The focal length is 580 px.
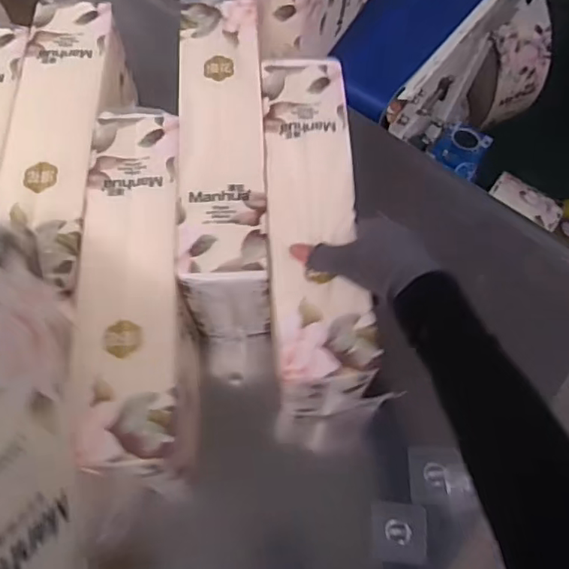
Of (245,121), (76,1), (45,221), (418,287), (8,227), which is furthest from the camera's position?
(76,1)

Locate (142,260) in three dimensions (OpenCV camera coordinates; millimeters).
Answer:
(-129, -22, 530)

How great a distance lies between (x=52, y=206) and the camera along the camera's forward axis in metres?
0.548

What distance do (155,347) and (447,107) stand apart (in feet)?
2.731

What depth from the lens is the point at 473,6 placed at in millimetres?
906

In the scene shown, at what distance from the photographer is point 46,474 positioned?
0.409 metres

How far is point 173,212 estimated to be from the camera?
0.550 m

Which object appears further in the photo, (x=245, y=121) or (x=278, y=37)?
(x=278, y=37)

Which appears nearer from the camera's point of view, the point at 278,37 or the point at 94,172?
the point at 94,172

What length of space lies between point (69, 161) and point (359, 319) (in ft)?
1.043

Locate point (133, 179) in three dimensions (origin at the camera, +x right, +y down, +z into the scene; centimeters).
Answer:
(-14.6, -10.2, 56.4)

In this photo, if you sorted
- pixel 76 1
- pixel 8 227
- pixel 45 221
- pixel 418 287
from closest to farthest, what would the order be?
pixel 8 227, pixel 418 287, pixel 45 221, pixel 76 1

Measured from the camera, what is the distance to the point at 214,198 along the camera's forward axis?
55.8 cm

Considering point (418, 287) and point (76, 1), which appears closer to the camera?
point (418, 287)

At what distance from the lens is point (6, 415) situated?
35.9cm

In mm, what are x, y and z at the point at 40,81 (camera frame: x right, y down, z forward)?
(-253, -210, 605)

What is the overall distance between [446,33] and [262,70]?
1.305 feet

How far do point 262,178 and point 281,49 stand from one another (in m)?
0.222

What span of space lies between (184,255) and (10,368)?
0.202m

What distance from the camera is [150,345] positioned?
1.639 feet

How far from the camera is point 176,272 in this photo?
52.7 cm

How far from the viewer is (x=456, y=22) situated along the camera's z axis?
887 mm

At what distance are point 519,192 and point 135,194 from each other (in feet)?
3.459
